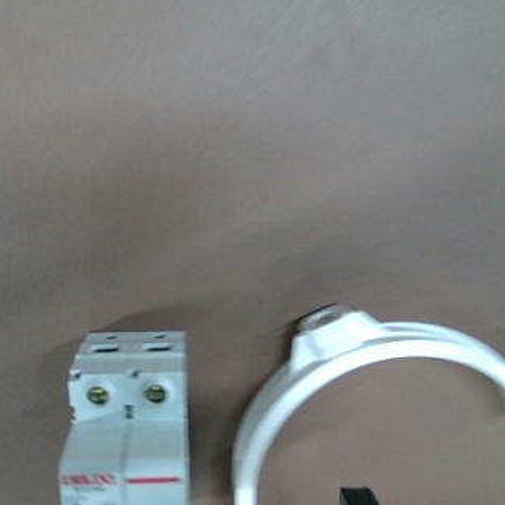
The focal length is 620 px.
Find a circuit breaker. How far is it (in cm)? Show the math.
Location: (123, 472)
Edges: (59, 472), (188, 469)
Size in pixels = sqrt((188 - 59)^2 + (472 - 469)^2) = 129 px
True size ≈ 3.6 cm
Distance = focal length * true size / size in pixels = 620 * 3.6 / 129 = 17.3 cm
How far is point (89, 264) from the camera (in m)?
0.221
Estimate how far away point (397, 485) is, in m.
0.249
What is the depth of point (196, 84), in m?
0.205
